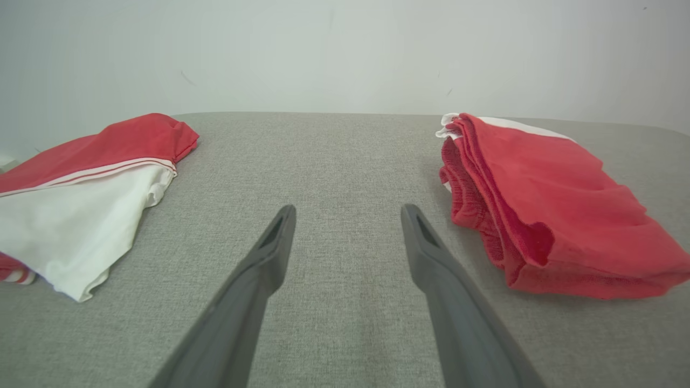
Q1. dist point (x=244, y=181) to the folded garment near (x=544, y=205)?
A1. 25.5 centimetres

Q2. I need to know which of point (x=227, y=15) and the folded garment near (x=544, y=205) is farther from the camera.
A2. Point (x=227, y=15)

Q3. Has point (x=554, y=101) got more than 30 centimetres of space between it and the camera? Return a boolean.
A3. True

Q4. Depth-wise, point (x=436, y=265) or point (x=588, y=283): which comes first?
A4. Point (x=436, y=265)

